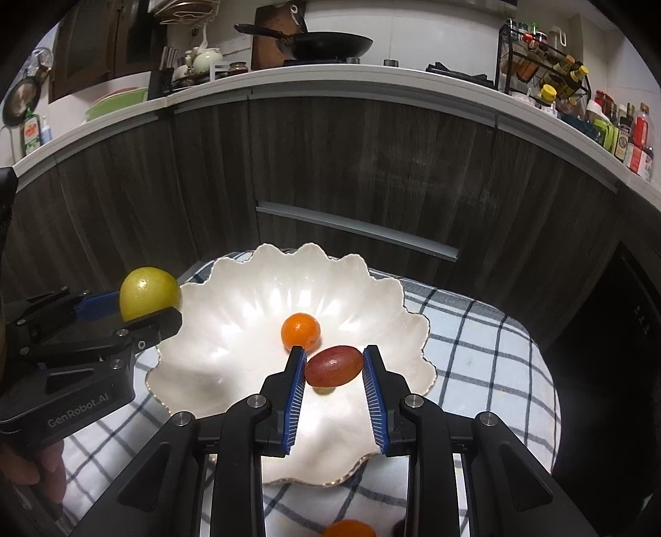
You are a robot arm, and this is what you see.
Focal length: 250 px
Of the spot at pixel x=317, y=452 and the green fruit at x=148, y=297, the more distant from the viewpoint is the spot at pixel x=317, y=452.
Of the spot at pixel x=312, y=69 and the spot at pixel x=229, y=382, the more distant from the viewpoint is the spot at pixel x=312, y=69.
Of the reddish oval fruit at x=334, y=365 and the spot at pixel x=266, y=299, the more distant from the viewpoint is the spot at pixel x=266, y=299.
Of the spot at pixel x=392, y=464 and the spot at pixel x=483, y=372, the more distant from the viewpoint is the spot at pixel x=483, y=372.
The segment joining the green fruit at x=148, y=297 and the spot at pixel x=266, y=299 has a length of 202 millimetres.
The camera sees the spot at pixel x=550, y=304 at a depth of 515 millimetres.
